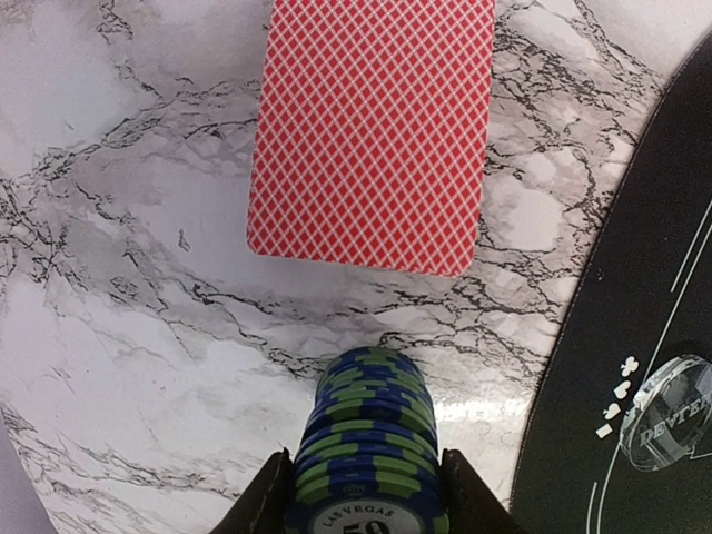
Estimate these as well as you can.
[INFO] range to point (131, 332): 13.4 centimeters
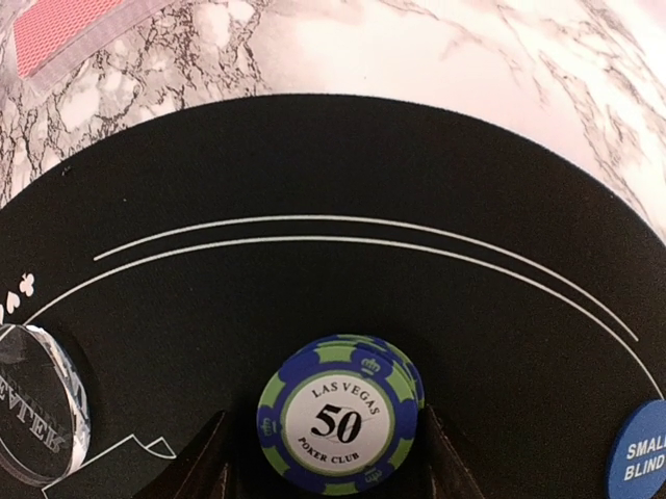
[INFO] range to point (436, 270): 10.5 centimeters
